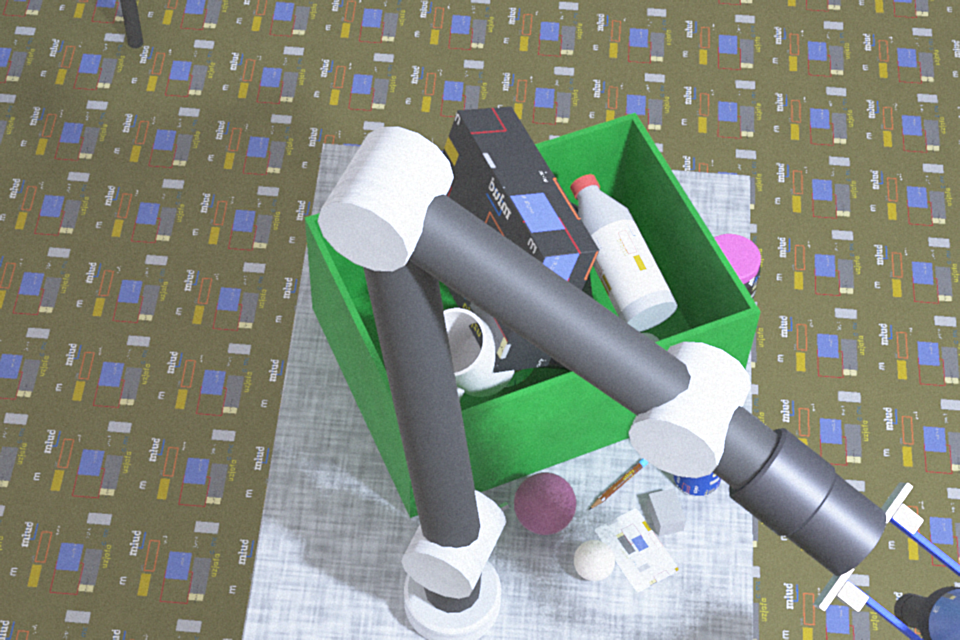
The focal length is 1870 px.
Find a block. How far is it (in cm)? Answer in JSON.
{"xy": [666, 512], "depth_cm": 200.3}
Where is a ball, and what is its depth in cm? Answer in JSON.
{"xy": [594, 560], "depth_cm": 194.9}
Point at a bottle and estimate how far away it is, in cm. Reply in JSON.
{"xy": [623, 258], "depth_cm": 200.5}
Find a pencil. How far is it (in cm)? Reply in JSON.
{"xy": [620, 482], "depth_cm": 204.1}
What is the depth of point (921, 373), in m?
2.99
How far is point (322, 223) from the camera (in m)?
1.44
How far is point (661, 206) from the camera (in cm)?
213.0
